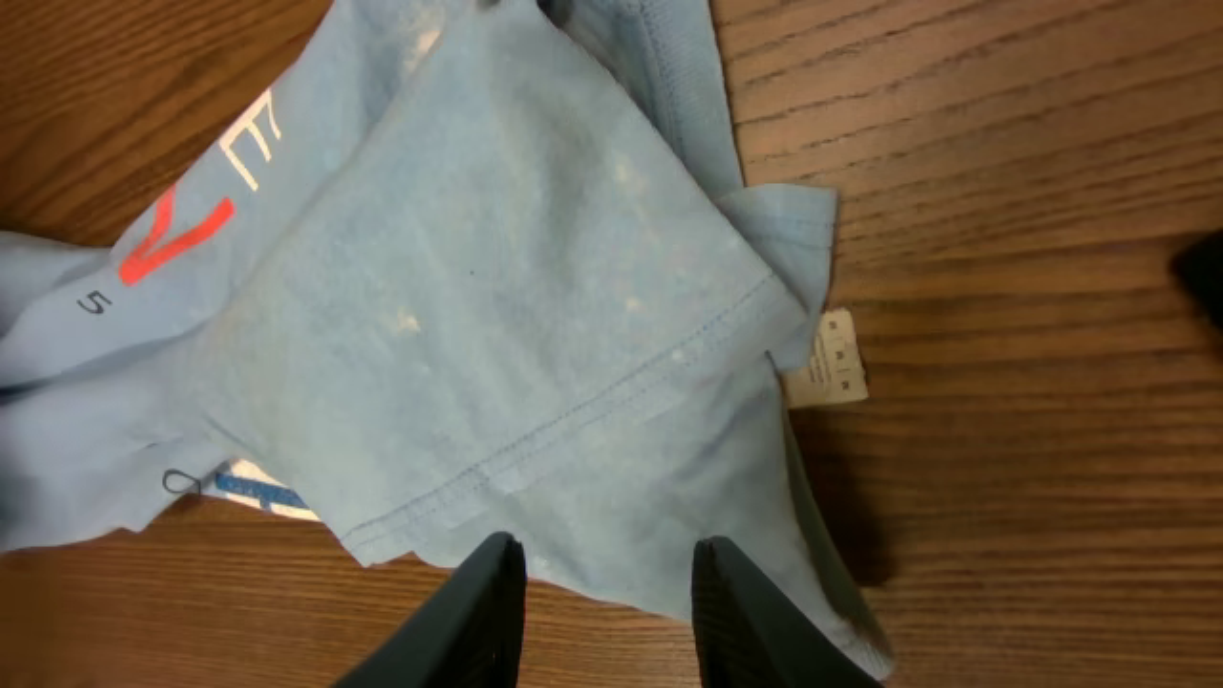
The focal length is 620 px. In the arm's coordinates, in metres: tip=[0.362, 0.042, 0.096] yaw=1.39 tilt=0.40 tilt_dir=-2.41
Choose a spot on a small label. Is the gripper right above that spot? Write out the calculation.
Small label: pixel (830, 383)
Going straight down, the gripper lands at: (705, 409)
Error right in the picture ≈ 0.033 m
Error up in the picture ≈ 0.006 m
Picture right, in the arm's axes = (cos(yaw), sin(yaw)) = (cos(1.39), sin(1.39)) = (0.180, 0.984)
Picture up, in the arm's axes = (-sin(yaw), cos(yaw)) = (-0.984, 0.180)
Move = error right × picture right + error up × picture up = 0.033 × (0.180, 0.984) + 0.006 × (-0.984, 0.180) = (0.000, 0.034) m
Target = tip + move = (0.362, 0.042) + (0.000, 0.034) = (0.362, 0.076) m
Distance to move = √(0.000² + 0.034²) = 0.034 m
Lined up (within 0.02 m)? 0.034 ≥ 0.02, so no
